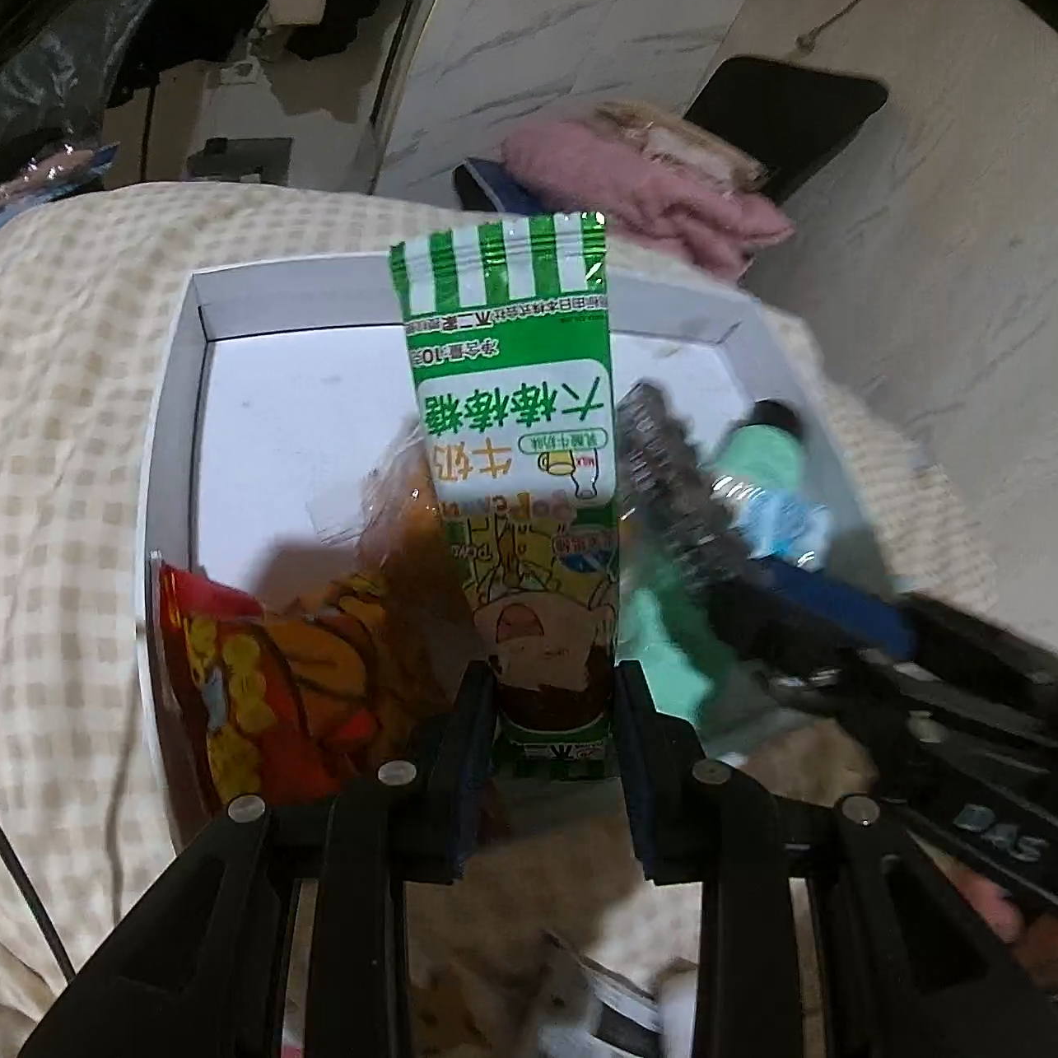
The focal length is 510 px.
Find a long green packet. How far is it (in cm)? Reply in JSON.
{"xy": [506, 305], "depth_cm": 6.7}
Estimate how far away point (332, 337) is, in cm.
17.5
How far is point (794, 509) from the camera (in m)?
0.177
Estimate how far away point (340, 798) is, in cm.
6.8
